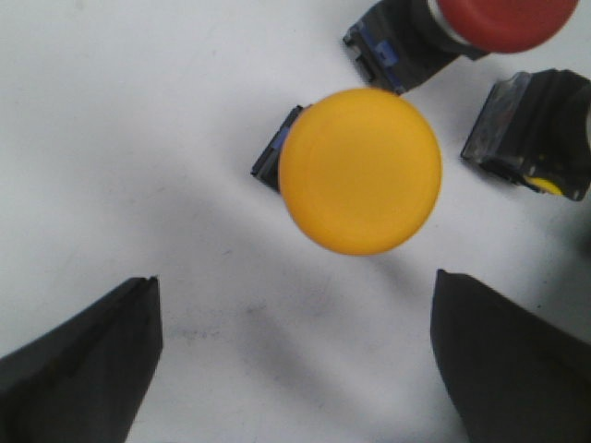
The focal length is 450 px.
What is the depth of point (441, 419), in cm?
19.4
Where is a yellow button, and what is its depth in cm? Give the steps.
Position in the image: (360, 163)
Endpoints: (360, 89), (360, 254)
Size in the image = 254 − 89 = 165 px
True size ≈ 3.8 cm
Depth = focal length × true size / size in the image = 450 × 3.8 / 165 = 10.4 cm
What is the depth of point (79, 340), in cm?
7.9
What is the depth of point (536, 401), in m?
0.075
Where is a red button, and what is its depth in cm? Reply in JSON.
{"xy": [495, 25], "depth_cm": 10.5}
